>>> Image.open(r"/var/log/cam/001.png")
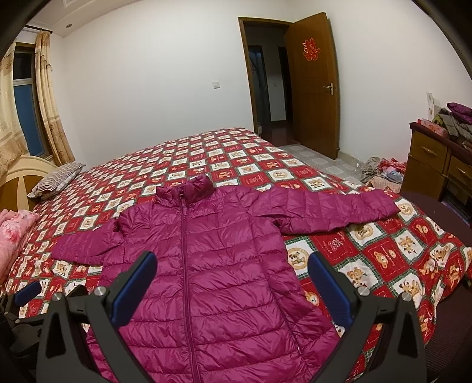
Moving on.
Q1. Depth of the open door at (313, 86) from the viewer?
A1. 1.88 m.

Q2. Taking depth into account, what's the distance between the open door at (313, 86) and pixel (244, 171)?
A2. 2.13 m.

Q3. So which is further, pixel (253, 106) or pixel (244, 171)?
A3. Pixel (253, 106).

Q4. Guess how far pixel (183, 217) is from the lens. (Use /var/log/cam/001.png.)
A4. 0.45 m.

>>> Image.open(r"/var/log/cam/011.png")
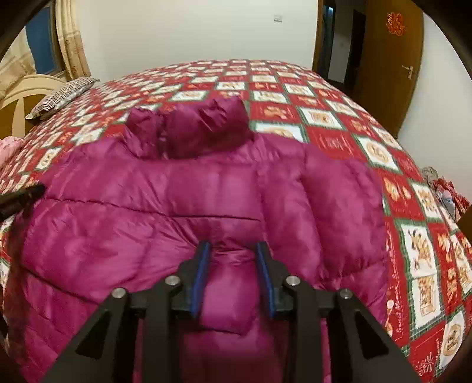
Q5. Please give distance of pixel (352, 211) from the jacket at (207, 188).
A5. 0.12 m.

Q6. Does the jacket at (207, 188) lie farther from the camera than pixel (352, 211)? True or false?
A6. True.

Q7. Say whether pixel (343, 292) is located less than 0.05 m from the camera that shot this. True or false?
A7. False.

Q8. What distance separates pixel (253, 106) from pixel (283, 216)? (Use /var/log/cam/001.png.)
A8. 2.27 m.

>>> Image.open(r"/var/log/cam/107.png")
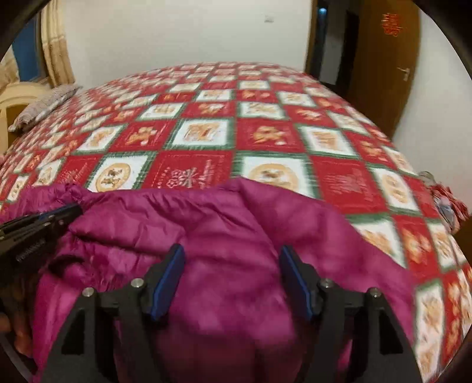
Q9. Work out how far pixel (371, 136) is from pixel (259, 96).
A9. 0.27 m.

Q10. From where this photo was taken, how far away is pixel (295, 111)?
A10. 0.31 m.

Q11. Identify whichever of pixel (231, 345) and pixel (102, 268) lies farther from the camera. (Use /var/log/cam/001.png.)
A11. Pixel (102, 268).

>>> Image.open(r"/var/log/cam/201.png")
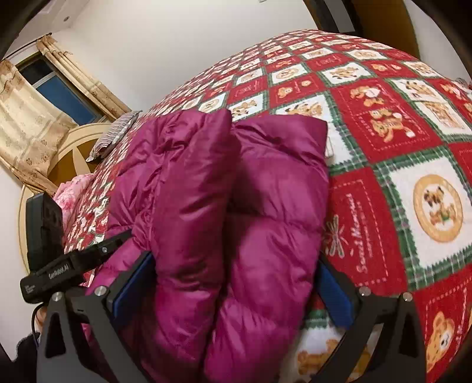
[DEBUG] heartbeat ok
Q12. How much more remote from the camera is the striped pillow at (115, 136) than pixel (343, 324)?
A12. 1.16 m.

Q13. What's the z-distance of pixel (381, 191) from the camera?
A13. 0.10 m.

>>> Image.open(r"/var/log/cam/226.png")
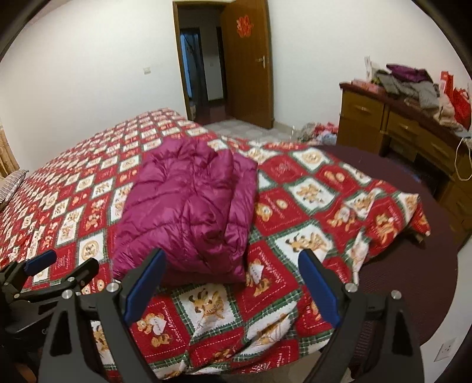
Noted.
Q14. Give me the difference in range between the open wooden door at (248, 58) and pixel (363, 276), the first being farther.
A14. 1.71 m.

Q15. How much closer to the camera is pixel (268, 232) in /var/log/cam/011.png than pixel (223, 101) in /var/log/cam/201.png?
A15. 0.23 m.

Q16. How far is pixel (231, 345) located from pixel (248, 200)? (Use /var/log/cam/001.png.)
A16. 0.35 m.

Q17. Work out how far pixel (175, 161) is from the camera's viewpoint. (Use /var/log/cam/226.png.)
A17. 0.34 m.

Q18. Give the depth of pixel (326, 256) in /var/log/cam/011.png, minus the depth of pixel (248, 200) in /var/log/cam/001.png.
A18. -0.37 m.

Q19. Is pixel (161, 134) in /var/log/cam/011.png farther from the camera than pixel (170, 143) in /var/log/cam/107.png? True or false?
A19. False.

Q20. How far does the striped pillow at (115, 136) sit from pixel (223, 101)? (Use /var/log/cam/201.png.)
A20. 1.30 m.

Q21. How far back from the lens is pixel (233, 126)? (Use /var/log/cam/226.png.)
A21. 2.56 m.

